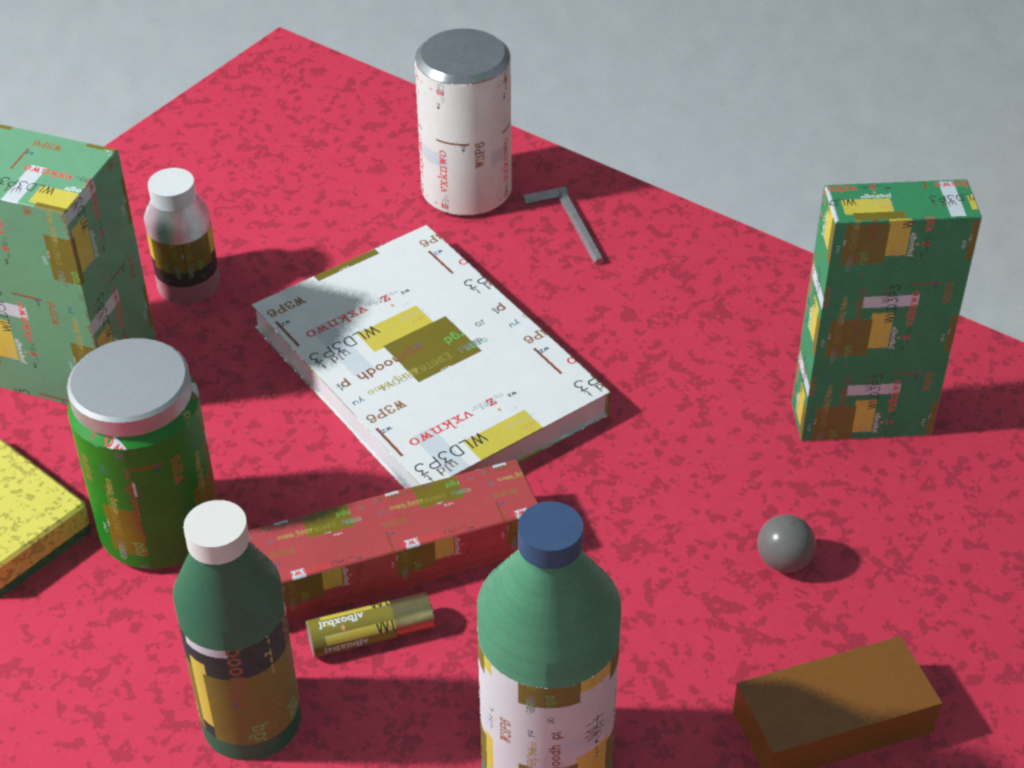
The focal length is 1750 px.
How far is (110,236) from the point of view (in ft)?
3.507

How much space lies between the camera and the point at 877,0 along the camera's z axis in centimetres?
291.0

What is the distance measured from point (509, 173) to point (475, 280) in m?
0.117

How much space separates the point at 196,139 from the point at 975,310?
1340 millimetres

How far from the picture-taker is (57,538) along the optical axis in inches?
40.69

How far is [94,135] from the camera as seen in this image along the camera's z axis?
2653 mm

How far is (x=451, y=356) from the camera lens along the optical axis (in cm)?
113.4

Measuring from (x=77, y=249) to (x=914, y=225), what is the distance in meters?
0.486

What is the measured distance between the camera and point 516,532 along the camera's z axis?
3.361 feet

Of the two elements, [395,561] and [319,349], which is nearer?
[395,561]

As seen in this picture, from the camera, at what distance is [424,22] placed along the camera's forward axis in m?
2.870

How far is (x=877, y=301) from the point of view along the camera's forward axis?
102.6 centimetres

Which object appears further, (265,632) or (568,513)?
(265,632)

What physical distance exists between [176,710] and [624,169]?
1732mm

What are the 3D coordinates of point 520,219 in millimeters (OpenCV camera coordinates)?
(6, -119, 1267)

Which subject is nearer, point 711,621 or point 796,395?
point 711,621

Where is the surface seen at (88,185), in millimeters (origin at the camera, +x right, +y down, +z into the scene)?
(-249, -117, 1029)
